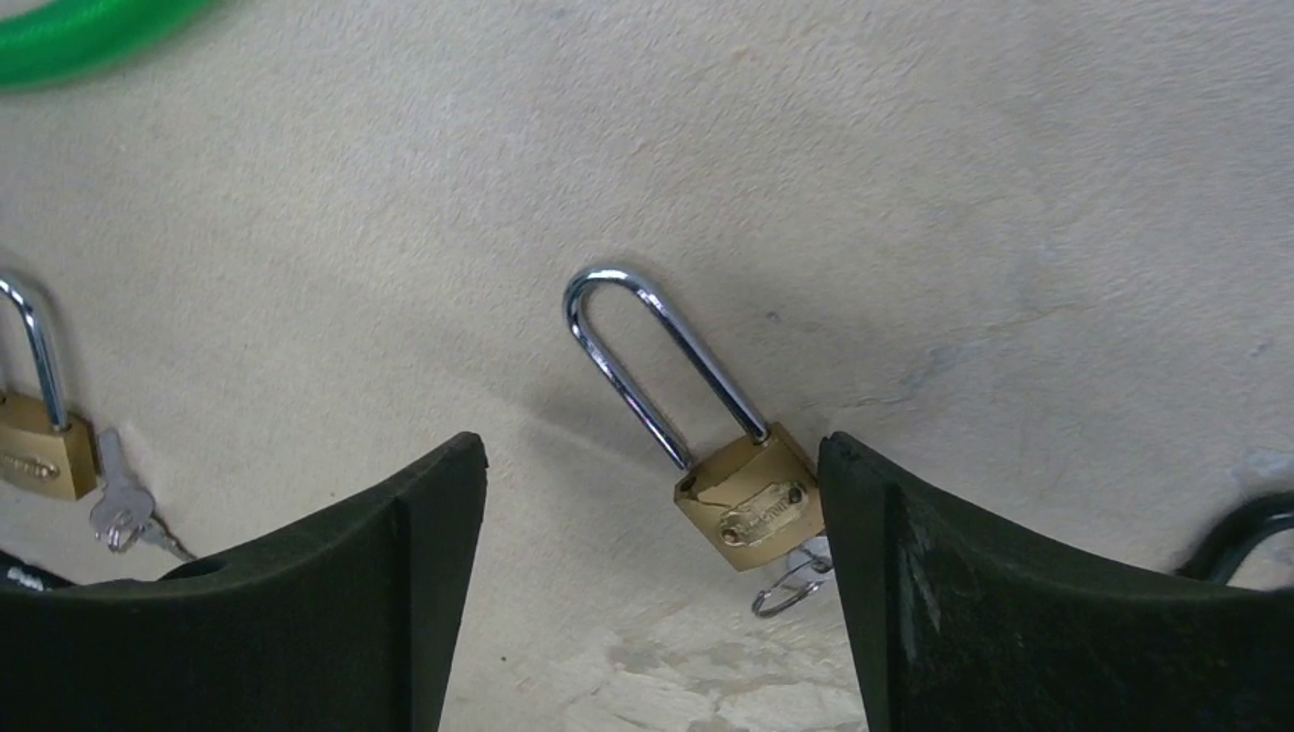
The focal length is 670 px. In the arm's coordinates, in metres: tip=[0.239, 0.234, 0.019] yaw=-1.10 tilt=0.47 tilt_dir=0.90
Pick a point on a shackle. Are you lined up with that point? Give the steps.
Shackle: pixel (38, 328)
Where the gripper would land: (660, 424)
Offset right in the image ≈ -0.171 m
Offset up in the image ≈ 0.012 m
Image right, in the arm's axes = (cos(yaw), sin(yaw)) = (cos(-1.10), sin(-1.10)) = (0.454, -0.891)
Image up, in the arm's axes = (-sin(yaw), cos(yaw)) = (0.891, 0.454)
Move = offset right · image right + offset up · image up = -0.171 · (0.454, -0.891) + 0.012 · (0.891, 0.454) = (-0.067, 0.158) m
New position = tip + move = (0.239, 0.234) + (-0.067, 0.158) = (0.172, 0.392) m
Length of the move = √((-0.067)² + 0.158²) = 0.172 m
Lined up (within 0.02 m)? 0.172 ≥ 0.02, so no
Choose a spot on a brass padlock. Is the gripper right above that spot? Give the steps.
Brass padlock: pixel (743, 491)
Where the gripper would land: (660, 424)
Offset right in the image ≈ 0.020 m
Offset up in the image ≈ -0.010 m
Image right, in the arm's axes = (cos(yaw), sin(yaw)) = (cos(-1.10), sin(-1.10)) = (0.454, -0.891)
Image up, in the arm's axes = (-sin(yaw), cos(yaw)) = (0.891, 0.454)
Move = offset right · image right + offset up · image up = 0.020 · (0.454, -0.891) + (-0.010) · (0.891, 0.454) = (0.000, -0.022) m
New position = tip + move = (0.239, 0.234) + (0.000, -0.022) = (0.239, 0.212) m
Length of the move = √(0.000² + (-0.022)²) = 0.022 m
Lined up (within 0.02 m)? 0.022 ≥ 0.02, so no
